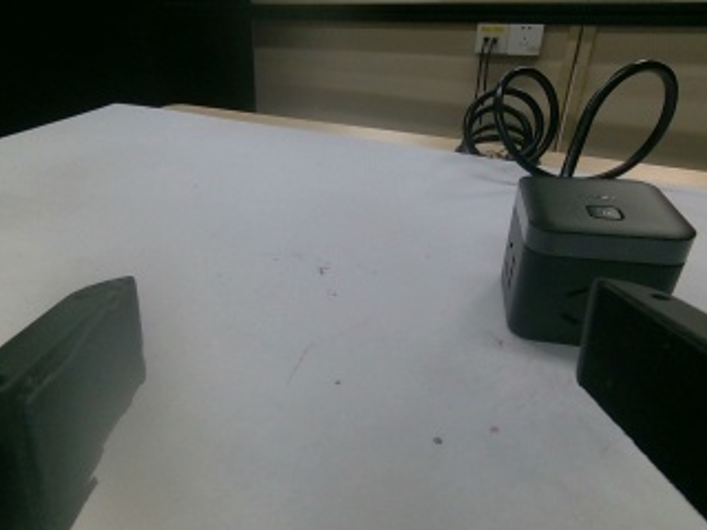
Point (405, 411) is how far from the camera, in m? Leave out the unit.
0.186
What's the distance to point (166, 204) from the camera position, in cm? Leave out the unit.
35.1
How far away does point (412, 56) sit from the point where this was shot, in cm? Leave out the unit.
145.4
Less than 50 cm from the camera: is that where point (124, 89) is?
no
